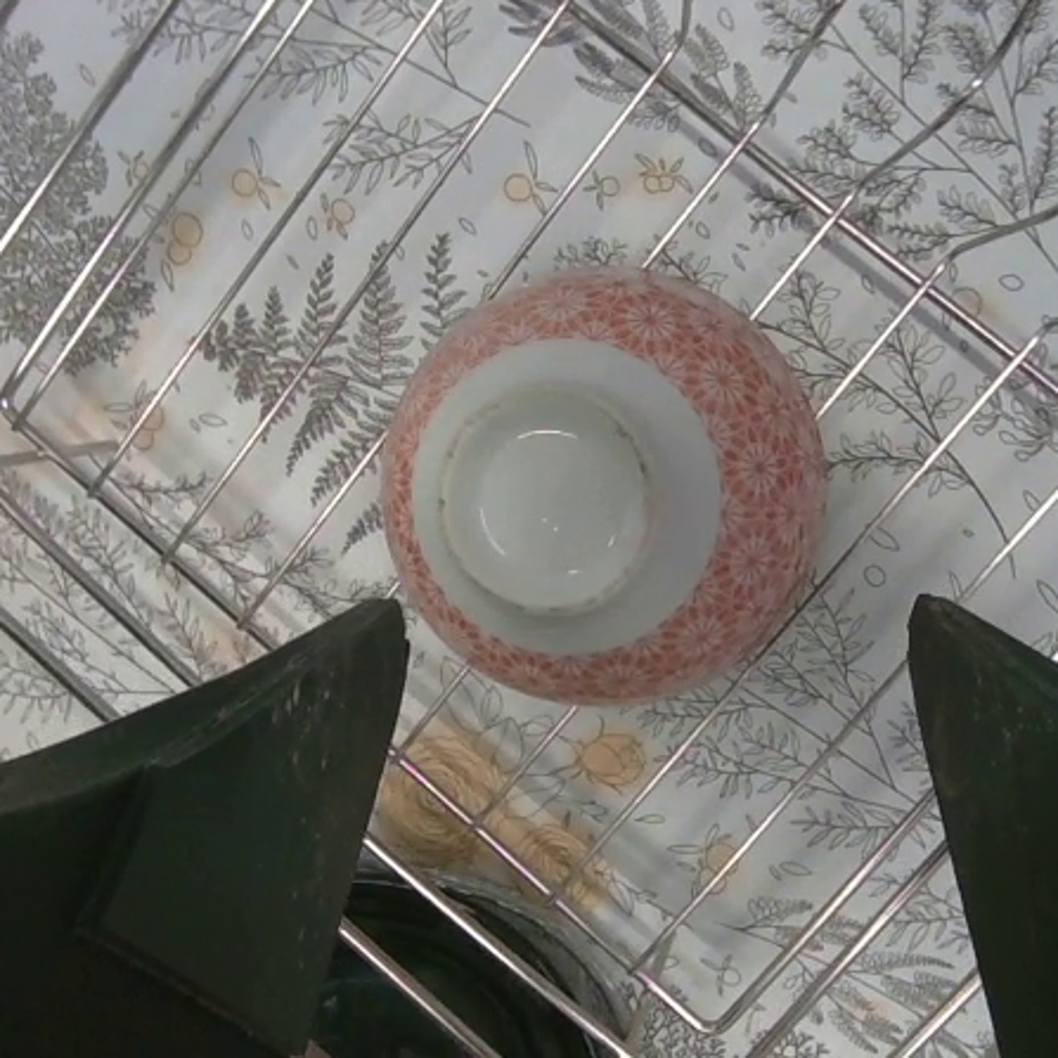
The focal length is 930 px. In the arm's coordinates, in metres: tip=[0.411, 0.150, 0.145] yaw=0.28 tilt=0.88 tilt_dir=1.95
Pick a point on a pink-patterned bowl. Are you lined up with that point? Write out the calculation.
Pink-patterned bowl: pixel (607, 460)
Going straight down, the gripper lands at: (687, 590)
Offset right in the image ≈ -0.015 m
Offset up in the image ≈ 0.027 m
Image right, in the arm's axes = (cos(yaw), sin(yaw)) = (cos(0.28), sin(0.28)) = (0.961, 0.276)
Image up, in the arm's axes = (-sin(yaw), cos(yaw)) = (-0.276, 0.961)
Move = offset right * image right + offset up * image up = -0.015 * (0.961, 0.276) + 0.027 * (-0.276, 0.961) = (-0.022, 0.022) m
Goal = tip + move = (0.411, 0.150) + (-0.022, 0.022) = (0.389, 0.172) m
Distance to move = sqrt((-0.022)^2 + 0.022^2) = 0.031 m
Lined up (within 0.02 m)? 0.031 >= 0.02, so no
